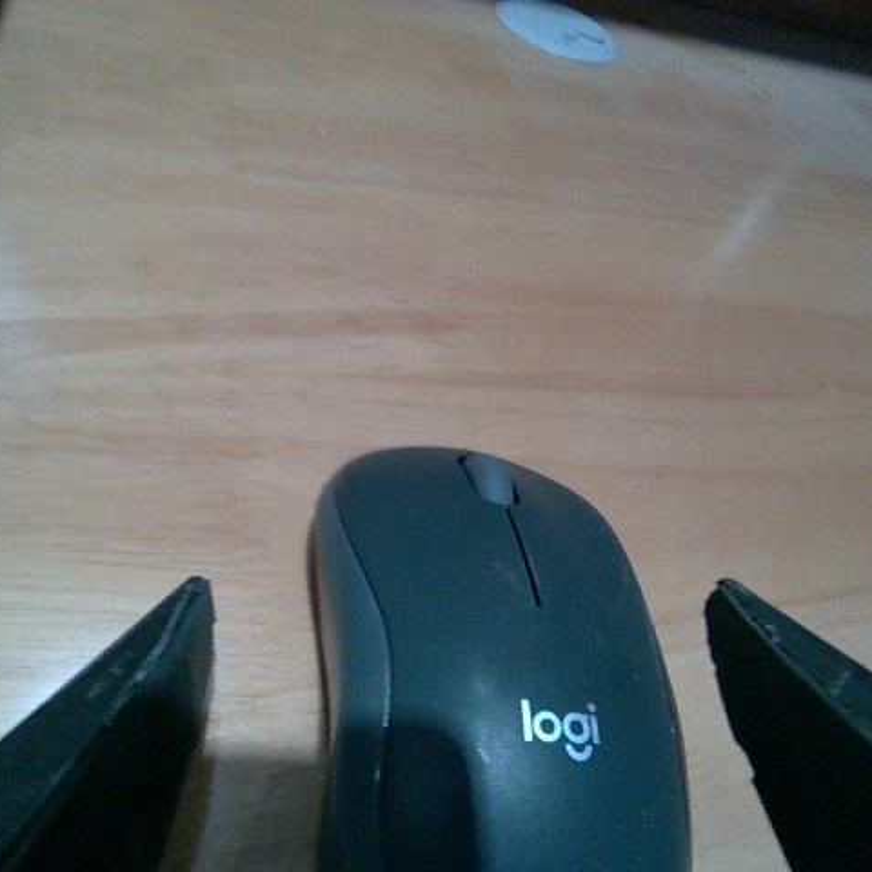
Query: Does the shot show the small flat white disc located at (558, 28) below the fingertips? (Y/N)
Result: N
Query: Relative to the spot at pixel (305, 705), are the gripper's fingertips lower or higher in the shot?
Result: higher
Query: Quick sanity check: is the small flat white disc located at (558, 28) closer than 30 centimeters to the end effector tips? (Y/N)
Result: N
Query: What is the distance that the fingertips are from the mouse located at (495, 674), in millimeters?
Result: 15
